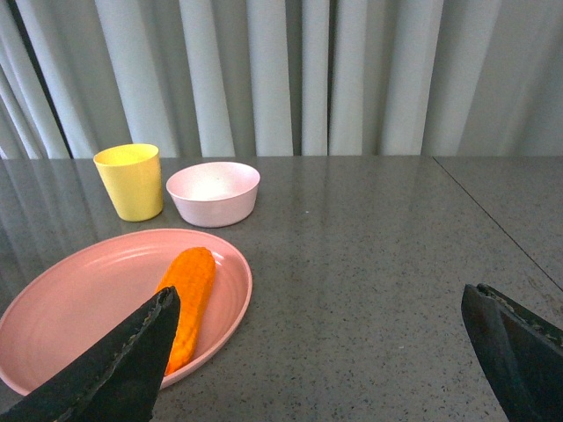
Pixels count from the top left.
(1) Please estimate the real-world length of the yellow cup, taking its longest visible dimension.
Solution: 10.3 centimeters.
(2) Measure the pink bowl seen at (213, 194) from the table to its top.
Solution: 4.7 centimeters.
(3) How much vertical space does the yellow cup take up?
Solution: 8.4 centimeters.
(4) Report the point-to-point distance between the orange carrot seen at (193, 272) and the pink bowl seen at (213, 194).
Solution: 22.8 centimeters.
